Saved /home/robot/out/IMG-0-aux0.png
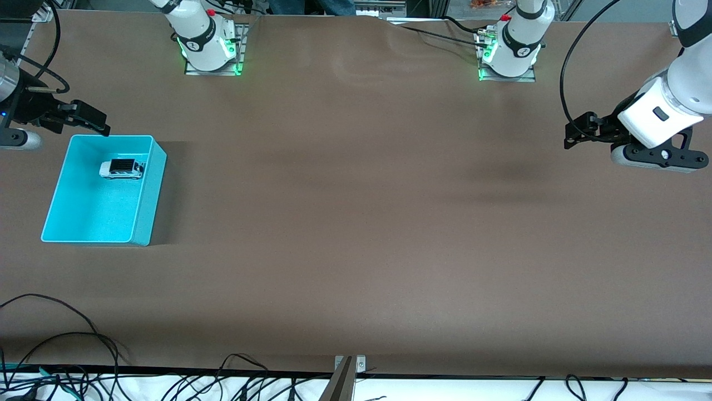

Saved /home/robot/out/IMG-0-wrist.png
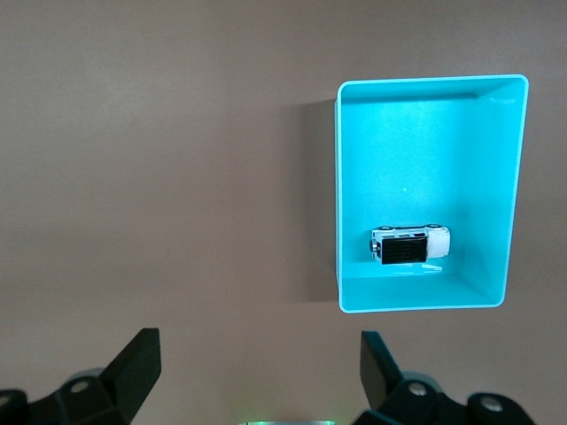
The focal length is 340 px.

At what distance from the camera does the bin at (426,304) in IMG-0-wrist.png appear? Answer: Maybe 50.2 cm.
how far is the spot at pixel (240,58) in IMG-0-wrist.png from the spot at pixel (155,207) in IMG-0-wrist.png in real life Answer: approx 27.4 cm
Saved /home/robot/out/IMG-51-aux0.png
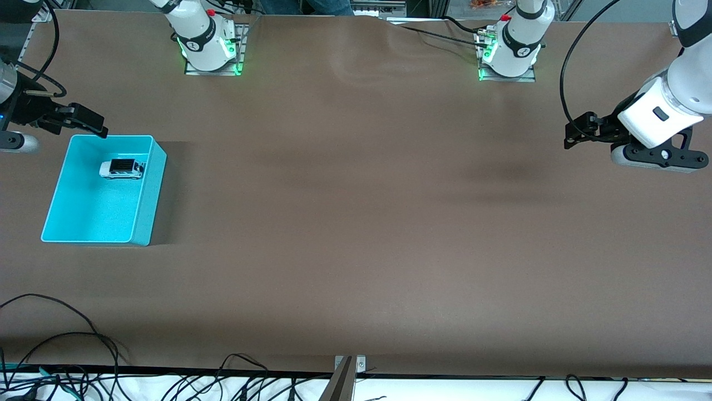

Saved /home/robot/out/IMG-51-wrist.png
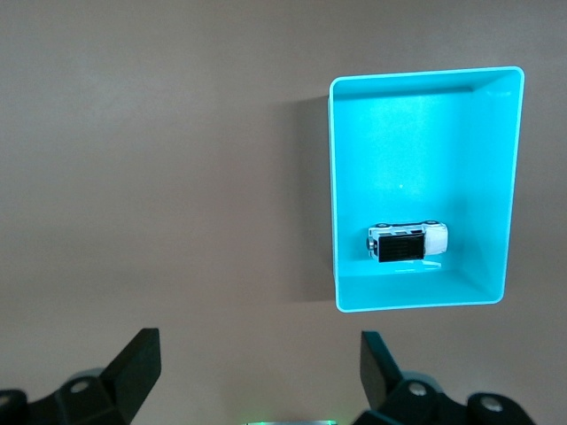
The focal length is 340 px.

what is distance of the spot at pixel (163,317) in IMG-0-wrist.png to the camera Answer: 61.4 cm.
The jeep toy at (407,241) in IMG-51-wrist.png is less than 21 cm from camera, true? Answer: No.
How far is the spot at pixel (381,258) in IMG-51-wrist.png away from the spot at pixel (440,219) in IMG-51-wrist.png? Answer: Best guess: 13.2 cm.
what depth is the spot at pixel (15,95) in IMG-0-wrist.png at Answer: Looks like 53.0 cm.
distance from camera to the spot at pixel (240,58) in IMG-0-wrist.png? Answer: It's 51.7 cm away.
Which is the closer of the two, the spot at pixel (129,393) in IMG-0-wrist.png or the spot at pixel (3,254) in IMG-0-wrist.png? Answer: the spot at pixel (129,393) in IMG-0-wrist.png
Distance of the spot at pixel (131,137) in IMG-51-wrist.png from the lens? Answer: Maybe 53.7 cm.
